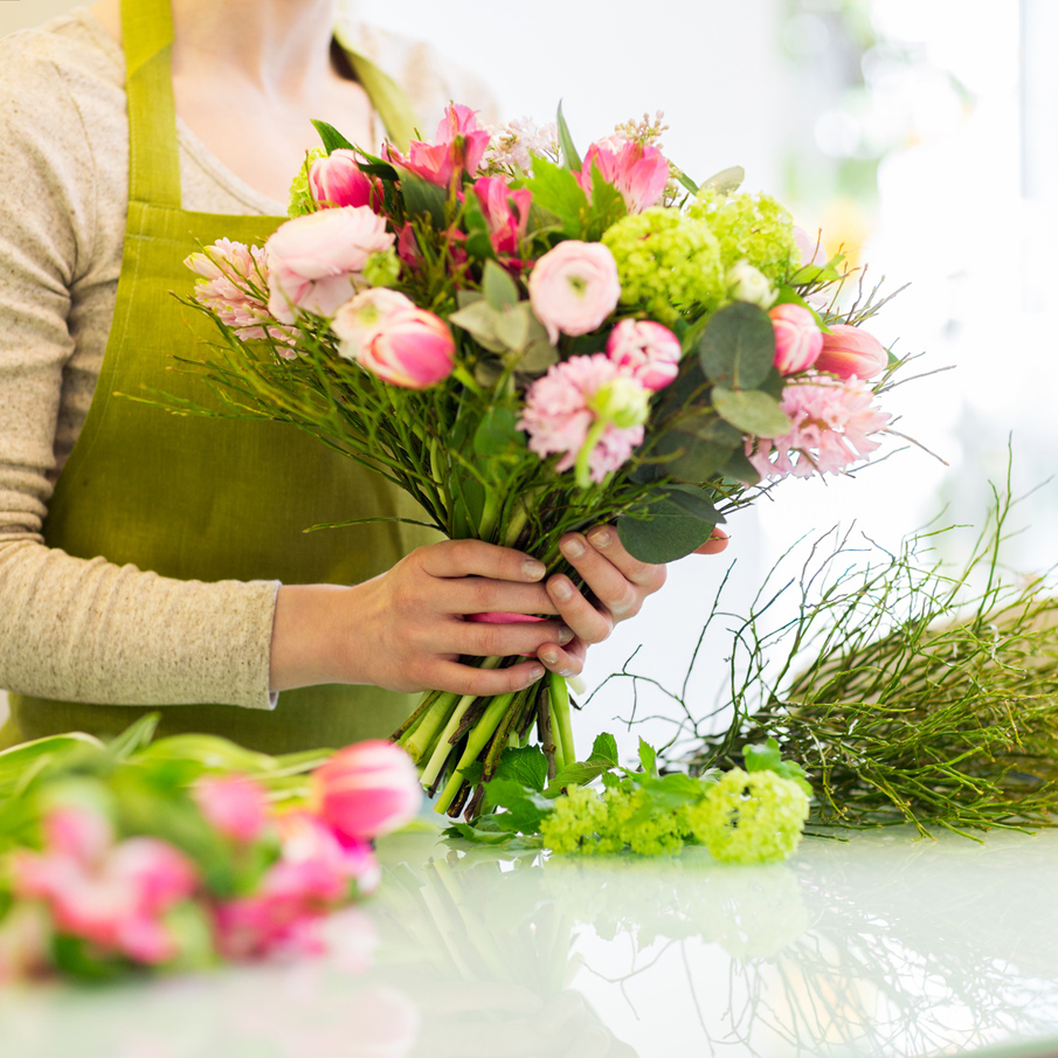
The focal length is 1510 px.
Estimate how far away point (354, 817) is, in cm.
60.1
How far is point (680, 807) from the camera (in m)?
0.838
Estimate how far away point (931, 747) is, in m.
0.941
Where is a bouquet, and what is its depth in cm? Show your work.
Location: (543, 362)
Opposite edges: (198, 304), (887, 415)
Size in pixels = sqrt((887 - 198)^2 + (415 - 304)^2) = 698 px
Actual size: about 36.0 cm
Distance = focal length * actual size / size in pixels = 1510 * 36.0 / 698 = 77.9 cm
